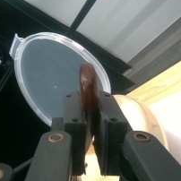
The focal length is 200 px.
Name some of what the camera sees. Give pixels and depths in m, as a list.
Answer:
- spoon (86,83): 0.090 m
- lid (54,75): 0.243 m

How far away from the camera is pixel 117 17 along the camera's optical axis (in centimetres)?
168.9

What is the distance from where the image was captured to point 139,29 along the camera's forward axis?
1.758 m

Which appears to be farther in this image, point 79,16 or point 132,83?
point 132,83

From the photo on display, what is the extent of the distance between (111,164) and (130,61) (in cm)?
204.6

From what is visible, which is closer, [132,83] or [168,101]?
[168,101]

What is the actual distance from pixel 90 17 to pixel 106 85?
1639 millimetres

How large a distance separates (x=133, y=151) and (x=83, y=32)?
6.126 feet

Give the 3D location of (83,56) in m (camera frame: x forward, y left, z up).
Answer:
(0.193, 0.007, 0.034)

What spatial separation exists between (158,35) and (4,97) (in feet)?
4.552

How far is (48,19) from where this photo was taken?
1.740 metres

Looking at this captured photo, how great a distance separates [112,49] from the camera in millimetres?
1967

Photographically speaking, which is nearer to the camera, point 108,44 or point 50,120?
point 50,120

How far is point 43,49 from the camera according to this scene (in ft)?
0.732

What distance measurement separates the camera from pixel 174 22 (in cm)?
167.3

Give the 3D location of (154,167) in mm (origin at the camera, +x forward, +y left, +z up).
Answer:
(57, -18, -22)

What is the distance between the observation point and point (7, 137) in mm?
1137

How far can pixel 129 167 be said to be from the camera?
0.238 feet
